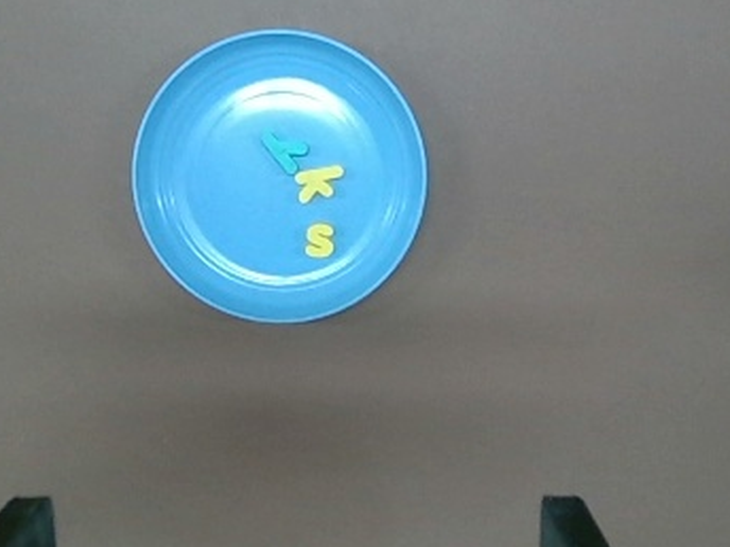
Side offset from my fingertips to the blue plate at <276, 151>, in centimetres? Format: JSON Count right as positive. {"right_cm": -4.2}
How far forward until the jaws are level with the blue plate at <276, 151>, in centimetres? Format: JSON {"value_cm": 40.8}
